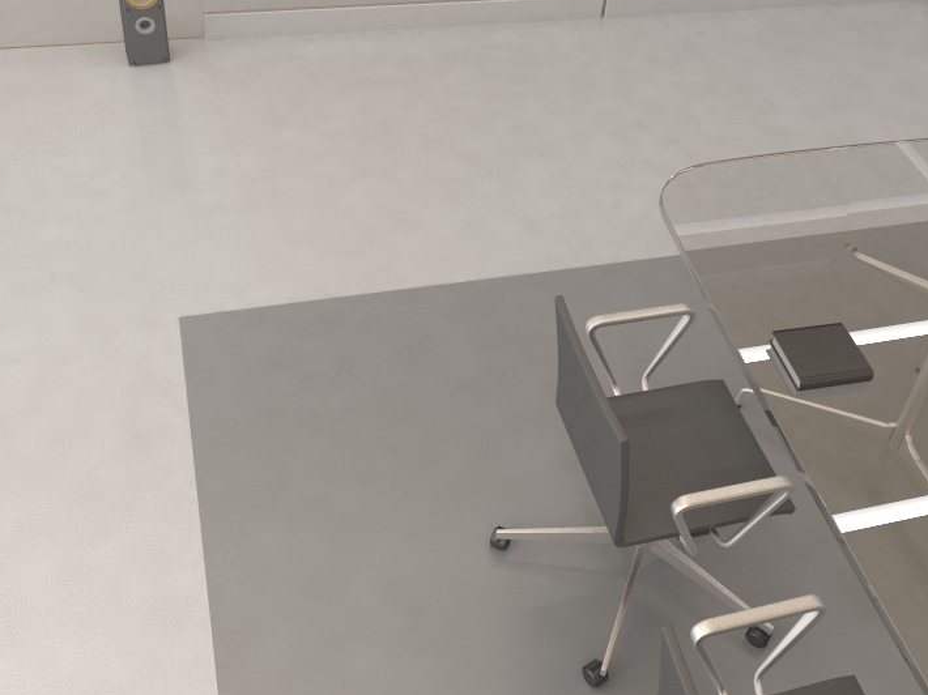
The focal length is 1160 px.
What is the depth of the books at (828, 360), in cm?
261.9
